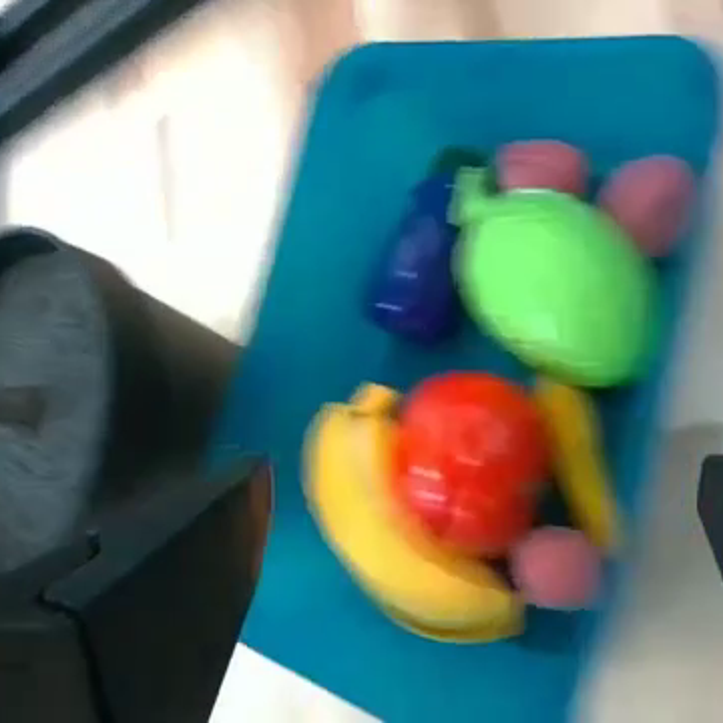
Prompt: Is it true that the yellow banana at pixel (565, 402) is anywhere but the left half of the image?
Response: Yes.

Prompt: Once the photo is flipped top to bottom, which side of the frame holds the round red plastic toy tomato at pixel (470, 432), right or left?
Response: Right.

